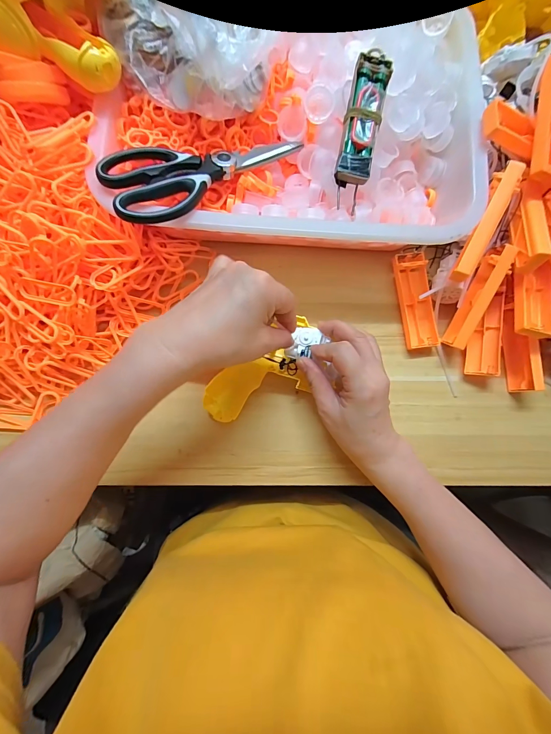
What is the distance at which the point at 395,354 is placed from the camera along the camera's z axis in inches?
14.47

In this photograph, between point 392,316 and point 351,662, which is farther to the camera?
point 392,316

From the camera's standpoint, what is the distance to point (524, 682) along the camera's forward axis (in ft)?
0.670

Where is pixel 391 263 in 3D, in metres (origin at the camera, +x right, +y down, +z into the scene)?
(0.137, -0.122, 0.377)

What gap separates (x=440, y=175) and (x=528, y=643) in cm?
43.8

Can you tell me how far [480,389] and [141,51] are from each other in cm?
47.6

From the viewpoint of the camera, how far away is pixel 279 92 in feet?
1.096

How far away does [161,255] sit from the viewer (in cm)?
35.3

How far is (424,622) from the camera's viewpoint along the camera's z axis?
21.7cm

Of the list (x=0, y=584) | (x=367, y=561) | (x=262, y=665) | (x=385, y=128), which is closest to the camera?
(x=262, y=665)

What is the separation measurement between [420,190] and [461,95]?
9.8 cm

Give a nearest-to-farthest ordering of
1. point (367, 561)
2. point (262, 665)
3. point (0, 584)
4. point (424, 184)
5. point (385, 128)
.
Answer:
point (262, 665), point (0, 584), point (367, 561), point (385, 128), point (424, 184)

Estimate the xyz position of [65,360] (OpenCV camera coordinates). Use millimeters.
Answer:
(-217, -7, 330)

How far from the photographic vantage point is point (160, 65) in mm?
288

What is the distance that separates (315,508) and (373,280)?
27.7 centimetres

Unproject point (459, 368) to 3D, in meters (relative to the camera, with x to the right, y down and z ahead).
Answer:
(0.207, 0.002, 0.361)

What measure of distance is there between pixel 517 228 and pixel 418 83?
17.4 centimetres

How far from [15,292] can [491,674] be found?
46.8cm

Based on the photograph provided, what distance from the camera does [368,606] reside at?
0.222m

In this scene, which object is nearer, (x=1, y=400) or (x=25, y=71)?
(x=25, y=71)

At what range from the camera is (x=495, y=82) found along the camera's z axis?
34.3 centimetres

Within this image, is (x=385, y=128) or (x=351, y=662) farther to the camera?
(x=385, y=128)

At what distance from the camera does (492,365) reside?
34.7 centimetres
